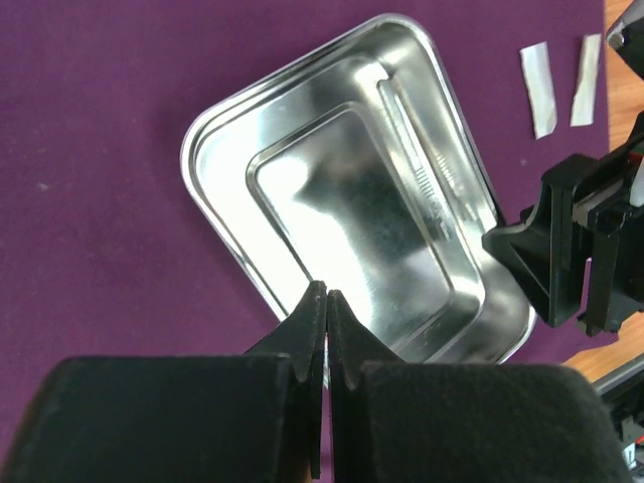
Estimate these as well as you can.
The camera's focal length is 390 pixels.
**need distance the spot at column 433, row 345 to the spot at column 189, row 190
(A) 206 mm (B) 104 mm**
(A) 206 mm

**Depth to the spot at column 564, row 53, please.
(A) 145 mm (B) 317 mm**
(B) 317 mm

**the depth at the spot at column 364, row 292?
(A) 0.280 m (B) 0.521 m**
(A) 0.280 m

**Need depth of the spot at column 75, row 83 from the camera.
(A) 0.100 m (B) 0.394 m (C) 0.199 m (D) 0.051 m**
(C) 0.199 m

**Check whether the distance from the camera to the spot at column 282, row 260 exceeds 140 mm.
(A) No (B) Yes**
(B) Yes

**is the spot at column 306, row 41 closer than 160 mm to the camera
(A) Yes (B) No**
(B) No

